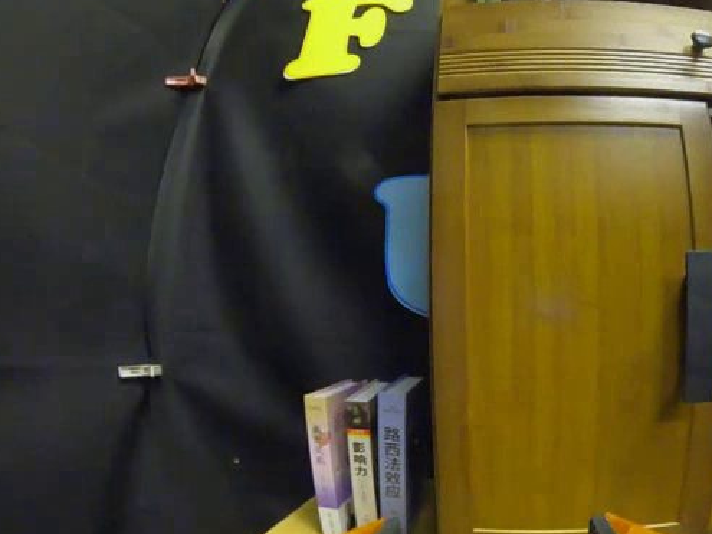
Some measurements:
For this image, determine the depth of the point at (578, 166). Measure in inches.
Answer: 15.0 in
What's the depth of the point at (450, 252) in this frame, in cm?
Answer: 41.4 cm
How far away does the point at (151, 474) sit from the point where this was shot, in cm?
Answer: 83.6 cm
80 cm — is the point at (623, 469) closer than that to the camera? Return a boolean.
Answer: True
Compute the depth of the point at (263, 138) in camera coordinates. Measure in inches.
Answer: 38.8 in
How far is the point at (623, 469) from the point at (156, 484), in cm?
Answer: 91.3 cm
